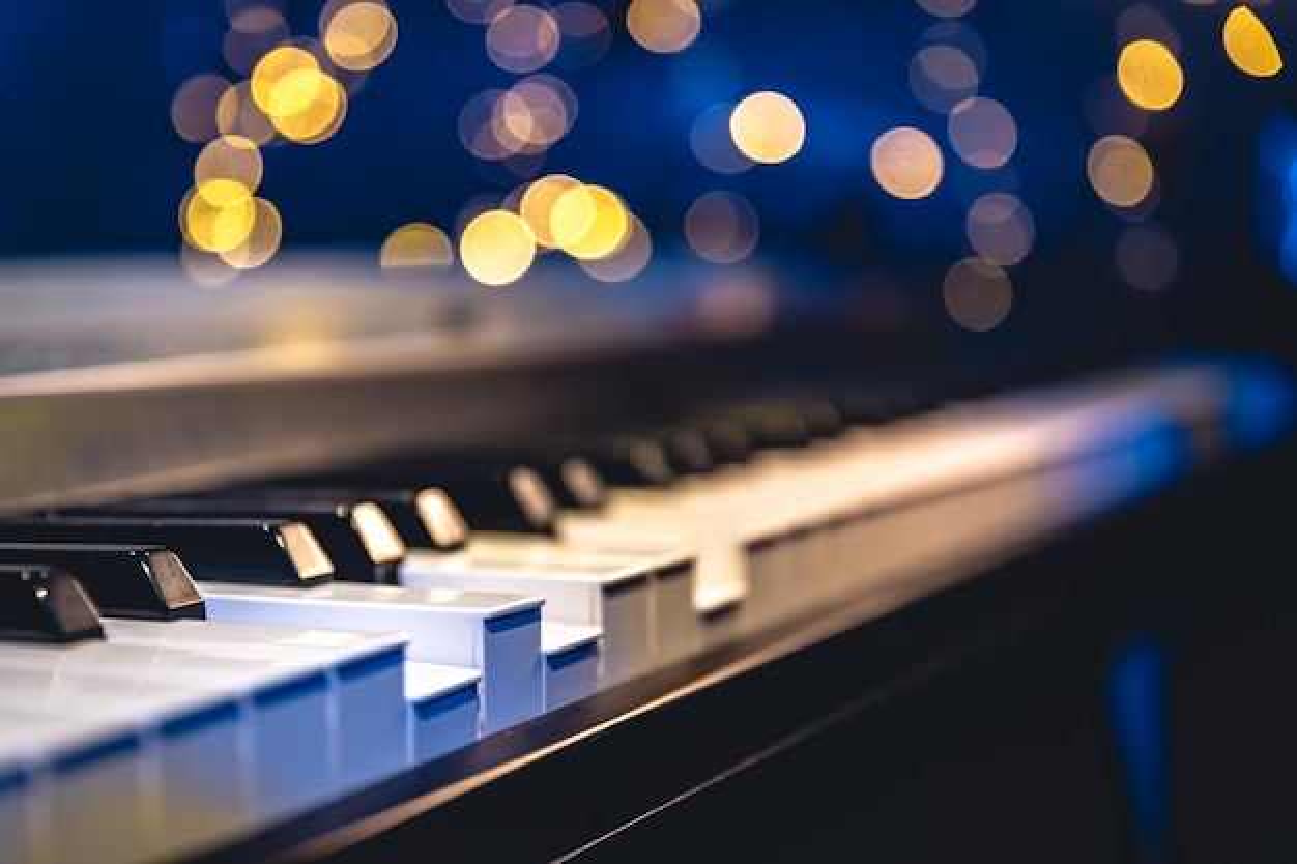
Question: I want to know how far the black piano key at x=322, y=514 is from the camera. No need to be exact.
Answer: Approximately 0.41 m.

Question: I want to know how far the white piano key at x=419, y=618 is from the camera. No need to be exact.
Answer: Approximately 0.37 m.

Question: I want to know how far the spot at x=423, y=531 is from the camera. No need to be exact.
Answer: Approximately 0.43 m.

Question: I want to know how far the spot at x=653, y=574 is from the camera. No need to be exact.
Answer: Approximately 0.41 m.

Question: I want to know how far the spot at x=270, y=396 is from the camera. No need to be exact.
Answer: Approximately 0.51 m.

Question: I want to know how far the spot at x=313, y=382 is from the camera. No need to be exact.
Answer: Approximately 0.53 m.

